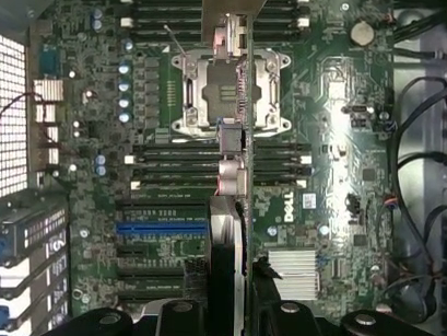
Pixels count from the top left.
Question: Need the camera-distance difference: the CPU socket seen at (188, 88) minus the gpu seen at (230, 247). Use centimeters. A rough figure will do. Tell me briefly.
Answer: 23cm more distance.

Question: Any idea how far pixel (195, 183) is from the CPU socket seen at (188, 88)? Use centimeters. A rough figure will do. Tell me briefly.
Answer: ~8cm

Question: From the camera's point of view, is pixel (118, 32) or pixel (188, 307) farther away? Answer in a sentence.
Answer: Pixel (118, 32) is the farther one.

